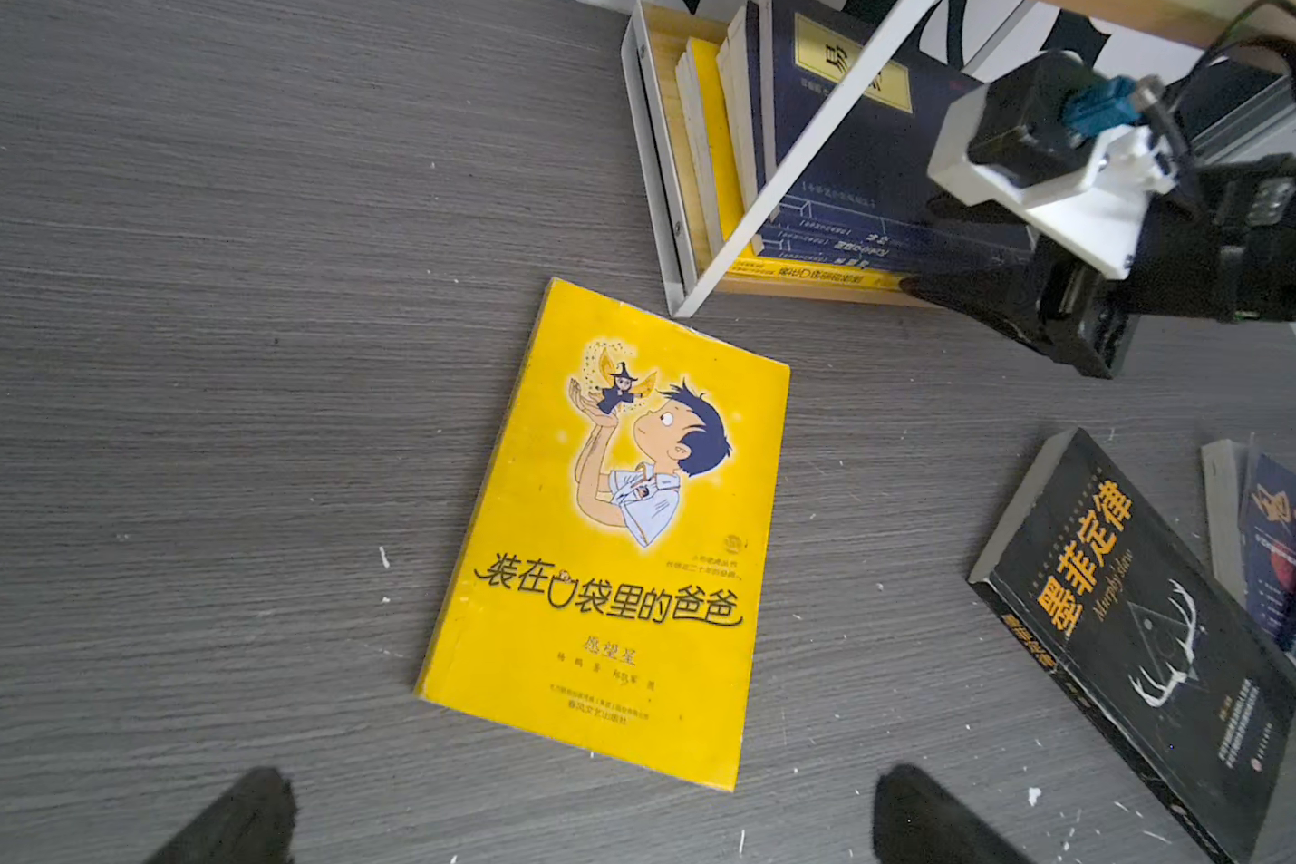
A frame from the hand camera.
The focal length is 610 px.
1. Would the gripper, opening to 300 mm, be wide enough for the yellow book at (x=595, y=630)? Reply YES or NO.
YES
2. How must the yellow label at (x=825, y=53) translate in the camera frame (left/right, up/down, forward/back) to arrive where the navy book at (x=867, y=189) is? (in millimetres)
right: 23 mm, down: 74 mm, back: 2 mm
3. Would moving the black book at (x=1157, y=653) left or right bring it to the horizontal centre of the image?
left
